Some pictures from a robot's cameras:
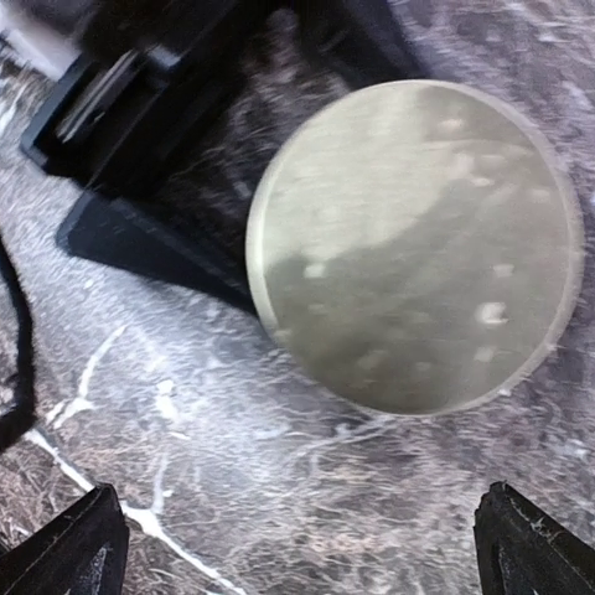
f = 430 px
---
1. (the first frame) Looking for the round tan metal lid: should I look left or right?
right
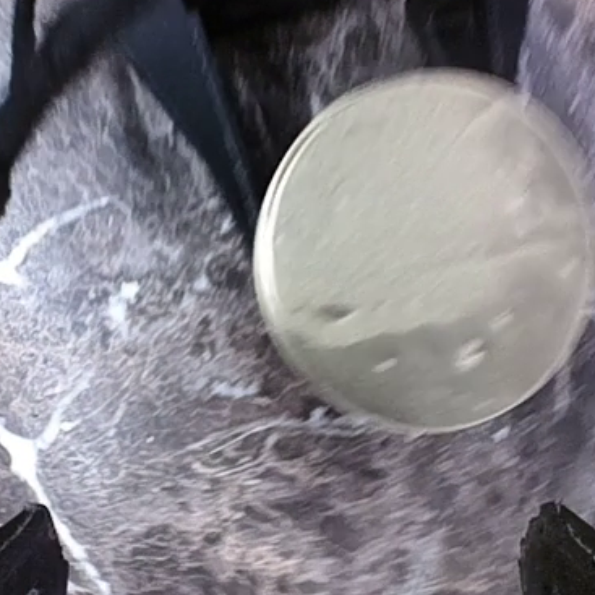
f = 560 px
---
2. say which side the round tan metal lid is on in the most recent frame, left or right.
right
